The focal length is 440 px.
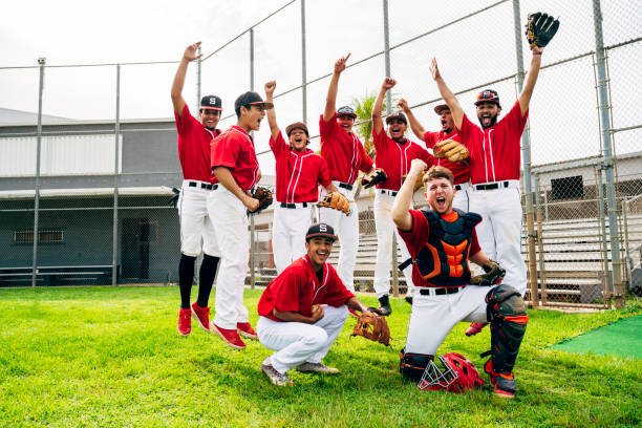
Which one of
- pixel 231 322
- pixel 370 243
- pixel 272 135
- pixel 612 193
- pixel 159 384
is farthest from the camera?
pixel 370 243

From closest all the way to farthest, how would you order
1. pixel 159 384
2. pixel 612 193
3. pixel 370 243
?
pixel 159 384 < pixel 612 193 < pixel 370 243

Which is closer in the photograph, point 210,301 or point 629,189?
point 210,301

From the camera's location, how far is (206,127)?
206 inches

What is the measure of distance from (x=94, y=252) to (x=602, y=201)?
56.7 feet

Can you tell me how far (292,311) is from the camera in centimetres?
346

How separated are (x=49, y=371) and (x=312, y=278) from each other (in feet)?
7.62

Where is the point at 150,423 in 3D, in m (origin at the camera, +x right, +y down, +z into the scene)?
(-1.02, 1.25, 2.63)

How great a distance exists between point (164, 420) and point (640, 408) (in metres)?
2.93

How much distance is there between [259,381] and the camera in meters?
3.37

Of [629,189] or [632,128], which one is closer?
[632,128]

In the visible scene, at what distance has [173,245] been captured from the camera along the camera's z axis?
57.9 ft

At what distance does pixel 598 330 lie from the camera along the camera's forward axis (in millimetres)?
5059

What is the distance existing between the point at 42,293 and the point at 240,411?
38.7 feet

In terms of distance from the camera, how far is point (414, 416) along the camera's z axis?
263 centimetres

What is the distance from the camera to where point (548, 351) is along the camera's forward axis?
414 centimetres

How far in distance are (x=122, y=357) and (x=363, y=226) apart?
1303cm

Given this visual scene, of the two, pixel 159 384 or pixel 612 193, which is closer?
pixel 159 384

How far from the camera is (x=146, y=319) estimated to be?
6.34m

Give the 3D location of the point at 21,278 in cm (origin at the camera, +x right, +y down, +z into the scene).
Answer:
(-1157, 249, 1703)

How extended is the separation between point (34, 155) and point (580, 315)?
58.5 ft

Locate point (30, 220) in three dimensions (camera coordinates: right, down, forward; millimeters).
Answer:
(-11662, 274, 17719)

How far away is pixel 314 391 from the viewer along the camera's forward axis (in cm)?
317
